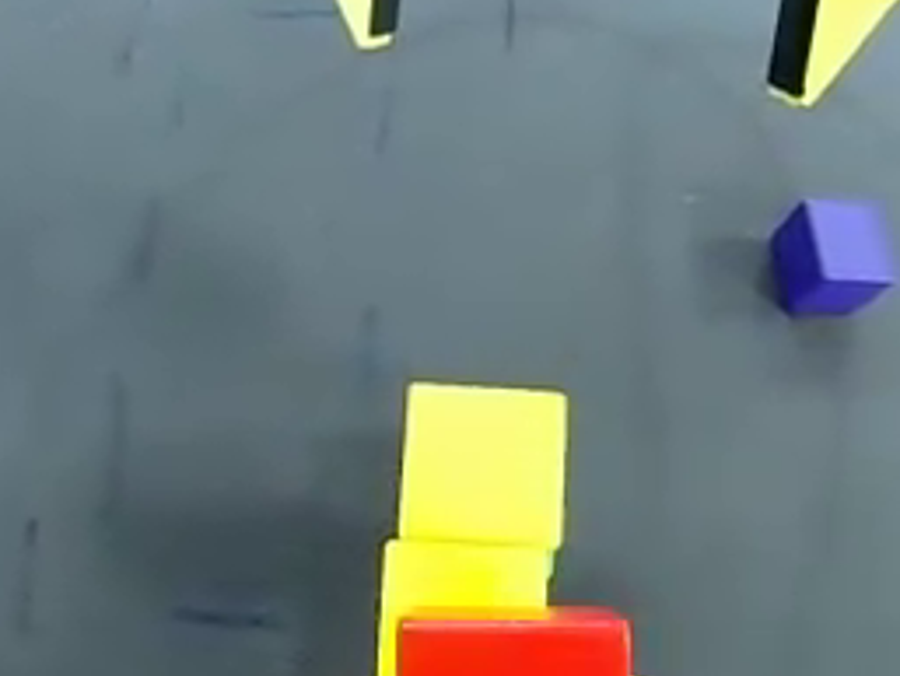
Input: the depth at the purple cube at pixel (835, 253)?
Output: 0.222 metres
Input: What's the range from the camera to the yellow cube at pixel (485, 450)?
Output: 0.141 metres
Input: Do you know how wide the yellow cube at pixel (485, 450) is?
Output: 0.031 metres
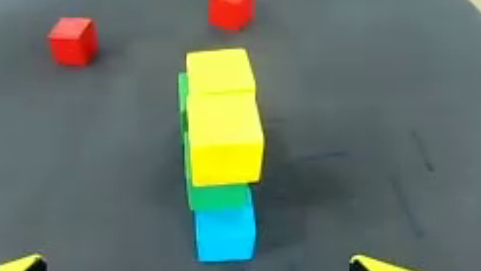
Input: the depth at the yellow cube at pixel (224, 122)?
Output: 0.174 metres
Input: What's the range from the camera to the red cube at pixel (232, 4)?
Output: 0.353 metres
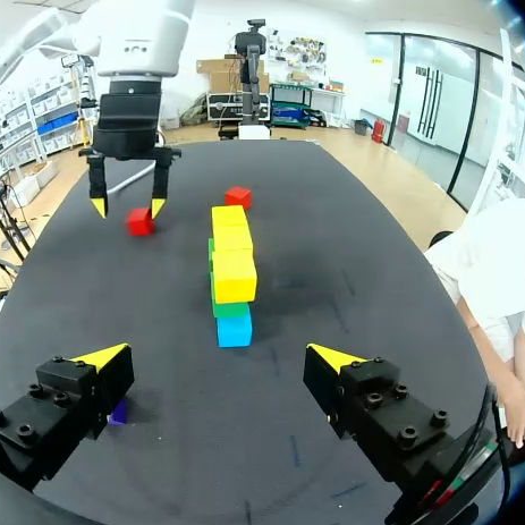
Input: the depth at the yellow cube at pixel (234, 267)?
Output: 0.175 metres
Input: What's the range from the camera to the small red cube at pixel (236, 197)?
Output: 0.356 metres
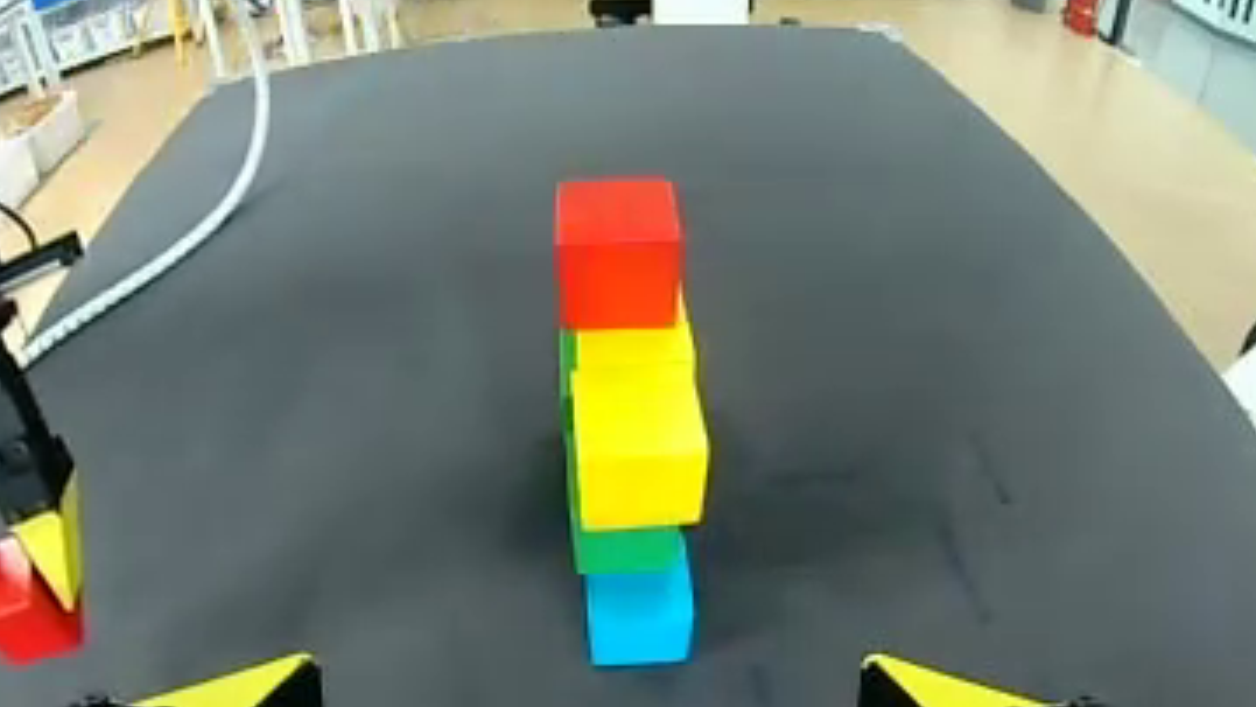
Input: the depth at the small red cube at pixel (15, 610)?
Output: 0.160 metres
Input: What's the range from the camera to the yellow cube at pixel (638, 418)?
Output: 0.175 metres
